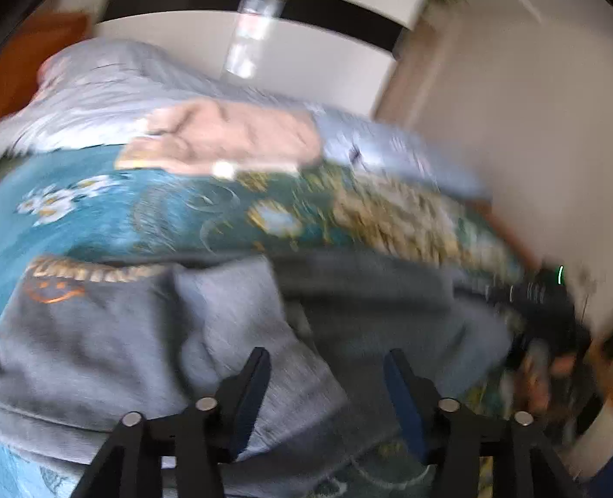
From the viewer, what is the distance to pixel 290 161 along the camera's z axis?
19.62 inches

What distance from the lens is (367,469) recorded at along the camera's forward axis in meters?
0.134

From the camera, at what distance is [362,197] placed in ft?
1.608

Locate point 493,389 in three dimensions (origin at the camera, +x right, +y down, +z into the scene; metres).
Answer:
(0.205, 0.148, 0.208)

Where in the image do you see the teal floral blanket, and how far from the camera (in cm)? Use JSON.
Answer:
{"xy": [138, 221], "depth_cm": 28.8}

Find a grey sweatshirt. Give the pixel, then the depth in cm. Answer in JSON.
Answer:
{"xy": [116, 336], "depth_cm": 14.4}

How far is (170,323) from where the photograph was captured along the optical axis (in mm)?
166

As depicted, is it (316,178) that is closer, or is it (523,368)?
(523,368)

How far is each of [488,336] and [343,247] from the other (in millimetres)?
208

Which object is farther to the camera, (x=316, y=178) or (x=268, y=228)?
(x=316, y=178)

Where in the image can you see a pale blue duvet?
[103,95]

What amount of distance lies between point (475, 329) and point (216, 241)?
29.7 cm

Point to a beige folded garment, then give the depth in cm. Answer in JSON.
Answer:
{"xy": [229, 138], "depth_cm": 51.7}

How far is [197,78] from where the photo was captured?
0.917m

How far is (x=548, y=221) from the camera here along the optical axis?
1.279m

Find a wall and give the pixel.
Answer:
(536,129)

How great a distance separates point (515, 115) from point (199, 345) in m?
2.587

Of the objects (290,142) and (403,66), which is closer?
(290,142)

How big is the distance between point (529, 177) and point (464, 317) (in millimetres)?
2052

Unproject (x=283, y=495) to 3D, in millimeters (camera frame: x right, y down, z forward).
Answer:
(-16, 133, 98)

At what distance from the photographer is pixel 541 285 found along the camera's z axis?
0.188 meters

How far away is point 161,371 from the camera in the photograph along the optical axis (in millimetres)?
136
